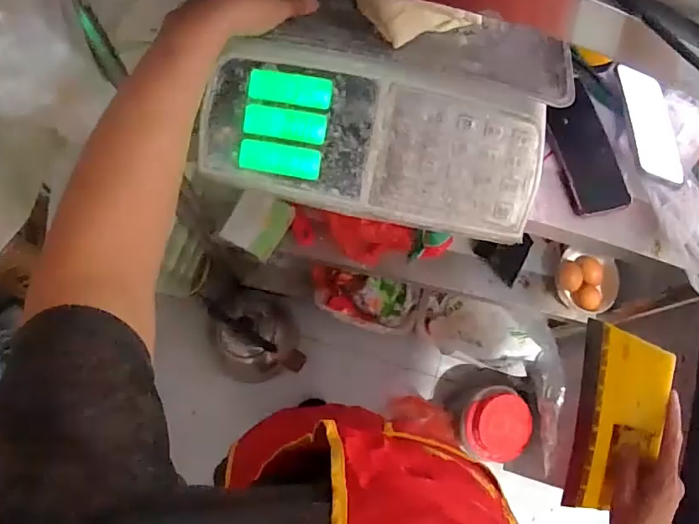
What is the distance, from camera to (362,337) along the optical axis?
4.157 feet

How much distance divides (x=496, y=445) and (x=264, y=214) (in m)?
0.70

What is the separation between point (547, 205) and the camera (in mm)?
518

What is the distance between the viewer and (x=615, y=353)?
0.47m

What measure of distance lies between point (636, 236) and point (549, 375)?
0.53 meters

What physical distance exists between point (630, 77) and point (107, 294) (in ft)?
2.04

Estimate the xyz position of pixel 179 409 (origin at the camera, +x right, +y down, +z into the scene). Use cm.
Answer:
(-43.8, 38.7, 125.8)

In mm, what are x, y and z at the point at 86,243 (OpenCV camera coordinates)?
(-151, -12, 270)

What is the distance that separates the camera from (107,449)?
189mm

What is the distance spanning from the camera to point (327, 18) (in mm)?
429

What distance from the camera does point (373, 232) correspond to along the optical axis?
832 millimetres

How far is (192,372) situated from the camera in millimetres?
1226

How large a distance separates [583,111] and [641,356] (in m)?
0.27

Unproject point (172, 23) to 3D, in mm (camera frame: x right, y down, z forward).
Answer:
(-119, -173, 324)

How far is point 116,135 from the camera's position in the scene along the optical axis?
0.28m

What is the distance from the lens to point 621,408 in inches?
17.45
